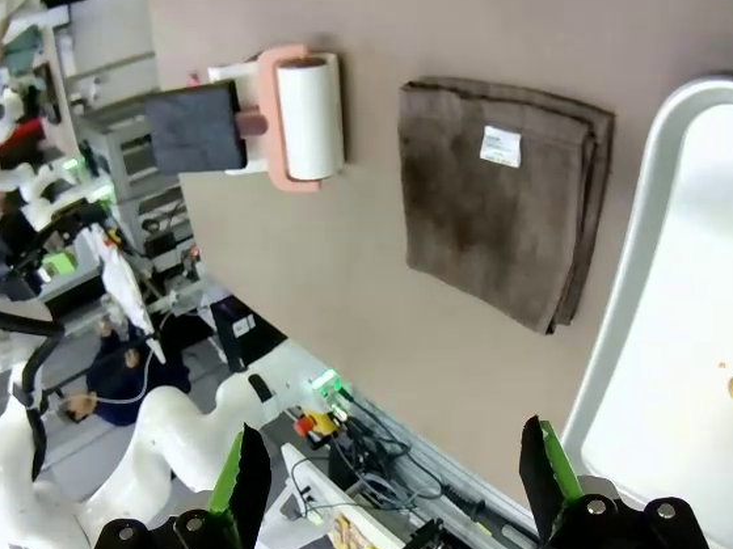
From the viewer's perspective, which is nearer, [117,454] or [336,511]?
[336,511]

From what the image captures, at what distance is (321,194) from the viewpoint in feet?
1.686

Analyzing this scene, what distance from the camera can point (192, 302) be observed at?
2.333 meters

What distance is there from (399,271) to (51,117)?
2.014m

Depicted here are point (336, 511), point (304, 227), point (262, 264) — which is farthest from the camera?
point (336, 511)

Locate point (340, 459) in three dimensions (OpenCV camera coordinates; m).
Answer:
(-0.064, 0.442, 1.093)

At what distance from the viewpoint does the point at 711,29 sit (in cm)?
18.3

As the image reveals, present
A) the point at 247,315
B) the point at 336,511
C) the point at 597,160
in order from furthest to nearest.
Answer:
the point at 247,315, the point at 336,511, the point at 597,160

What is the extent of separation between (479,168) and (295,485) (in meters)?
1.068

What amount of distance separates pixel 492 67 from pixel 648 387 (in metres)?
0.253

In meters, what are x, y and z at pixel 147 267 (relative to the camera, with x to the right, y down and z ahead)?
(-1.063, -0.040, 2.173)

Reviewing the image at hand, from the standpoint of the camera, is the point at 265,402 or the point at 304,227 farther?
the point at 265,402

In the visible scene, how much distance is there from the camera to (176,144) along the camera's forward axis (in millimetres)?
420

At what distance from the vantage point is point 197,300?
2.339 m

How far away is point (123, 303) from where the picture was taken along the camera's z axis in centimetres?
219.4

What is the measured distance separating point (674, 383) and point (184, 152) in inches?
17.93

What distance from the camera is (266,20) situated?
0.452 metres

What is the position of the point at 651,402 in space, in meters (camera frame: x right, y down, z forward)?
(0.212, 0.094, 0.305)

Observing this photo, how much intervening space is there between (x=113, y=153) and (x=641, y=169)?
2.027 meters

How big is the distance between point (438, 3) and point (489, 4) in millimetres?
44

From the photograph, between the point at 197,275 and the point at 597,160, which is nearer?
the point at 597,160

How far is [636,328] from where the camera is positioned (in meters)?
0.292

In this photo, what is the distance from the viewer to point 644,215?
9.46 inches
